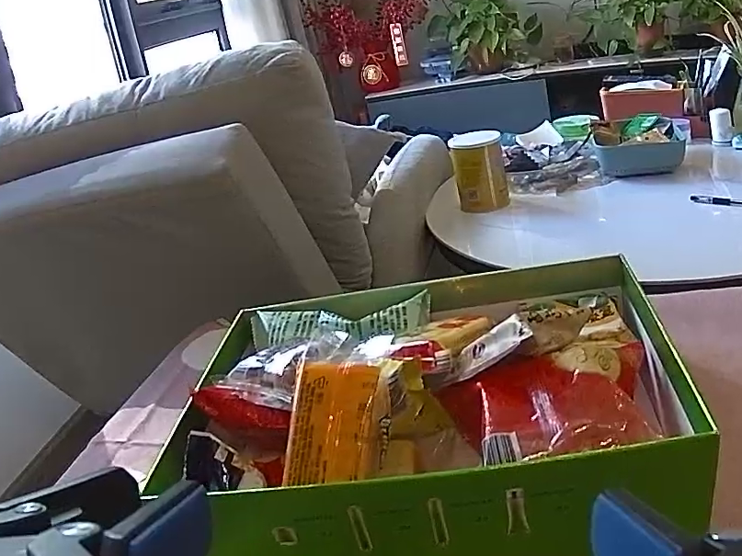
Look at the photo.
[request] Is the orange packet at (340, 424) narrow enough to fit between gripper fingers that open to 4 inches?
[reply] Yes.
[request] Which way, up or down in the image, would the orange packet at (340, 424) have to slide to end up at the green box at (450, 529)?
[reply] Down.
